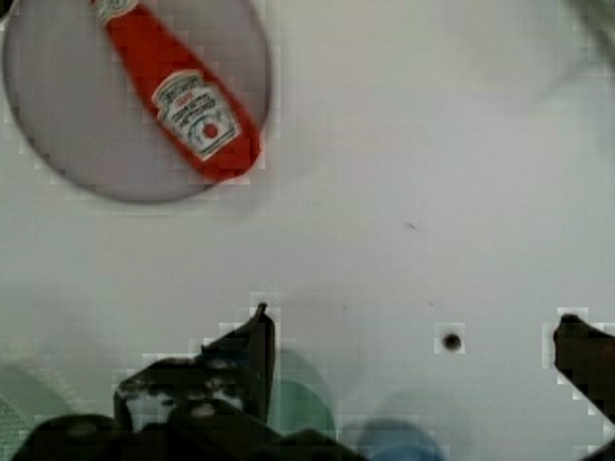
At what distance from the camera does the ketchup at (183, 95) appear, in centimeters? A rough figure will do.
46
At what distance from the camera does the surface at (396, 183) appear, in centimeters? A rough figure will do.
55
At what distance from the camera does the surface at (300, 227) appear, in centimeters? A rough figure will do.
54
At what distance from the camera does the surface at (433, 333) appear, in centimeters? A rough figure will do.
54
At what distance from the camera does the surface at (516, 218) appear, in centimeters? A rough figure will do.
55
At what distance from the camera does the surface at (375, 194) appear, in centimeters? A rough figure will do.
55
